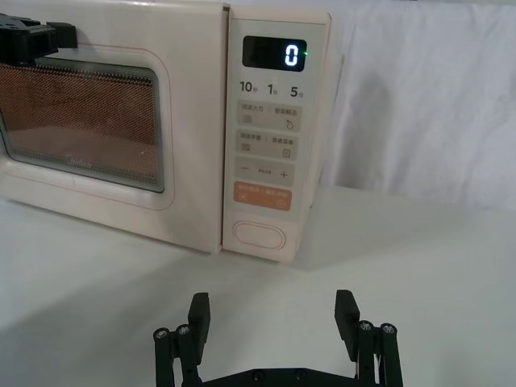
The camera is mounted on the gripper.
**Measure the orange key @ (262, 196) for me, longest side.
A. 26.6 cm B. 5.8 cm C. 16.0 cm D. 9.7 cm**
B. 5.8 cm

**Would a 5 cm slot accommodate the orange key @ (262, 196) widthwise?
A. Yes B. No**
A. Yes

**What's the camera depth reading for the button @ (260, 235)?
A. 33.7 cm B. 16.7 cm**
A. 33.7 cm

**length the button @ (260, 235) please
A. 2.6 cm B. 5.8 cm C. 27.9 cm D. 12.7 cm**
B. 5.8 cm

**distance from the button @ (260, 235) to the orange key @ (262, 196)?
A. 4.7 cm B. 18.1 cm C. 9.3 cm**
A. 4.7 cm

